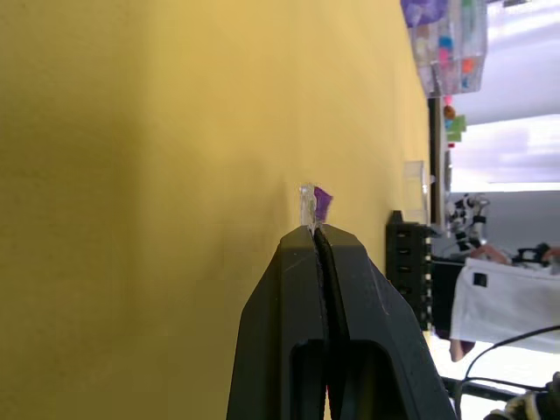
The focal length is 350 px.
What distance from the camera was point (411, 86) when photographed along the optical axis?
48.2 centimetres

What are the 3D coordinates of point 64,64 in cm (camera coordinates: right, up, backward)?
(-3.2, 2.2, -5.2)

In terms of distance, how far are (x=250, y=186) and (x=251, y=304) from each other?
40 mm

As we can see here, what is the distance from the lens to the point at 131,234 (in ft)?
0.207

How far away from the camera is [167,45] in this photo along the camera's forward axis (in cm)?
7.4

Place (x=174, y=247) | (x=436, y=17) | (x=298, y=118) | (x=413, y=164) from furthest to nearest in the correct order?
(x=436, y=17), (x=413, y=164), (x=298, y=118), (x=174, y=247)

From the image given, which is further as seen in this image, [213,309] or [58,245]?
[213,309]

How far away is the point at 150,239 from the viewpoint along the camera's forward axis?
2.64 inches

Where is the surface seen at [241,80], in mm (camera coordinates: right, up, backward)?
(-10, 37, -98)

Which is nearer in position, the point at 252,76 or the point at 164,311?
the point at 164,311

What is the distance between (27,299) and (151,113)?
40mm

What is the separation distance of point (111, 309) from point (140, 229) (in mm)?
15

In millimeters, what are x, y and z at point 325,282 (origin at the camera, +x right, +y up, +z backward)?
(10, -15, -71)

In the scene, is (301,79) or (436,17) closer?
(301,79)

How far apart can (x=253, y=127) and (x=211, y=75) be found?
21mm

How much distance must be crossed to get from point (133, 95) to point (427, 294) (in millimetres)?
285

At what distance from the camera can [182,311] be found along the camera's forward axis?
0.072 metres

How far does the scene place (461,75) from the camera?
0.659 metres

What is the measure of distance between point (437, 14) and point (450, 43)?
114 mm

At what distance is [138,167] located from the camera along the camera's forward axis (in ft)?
0.215

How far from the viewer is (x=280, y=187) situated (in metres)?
0.116

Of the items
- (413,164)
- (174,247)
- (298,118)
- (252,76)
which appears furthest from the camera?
(413,164)

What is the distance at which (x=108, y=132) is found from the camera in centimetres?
5.9
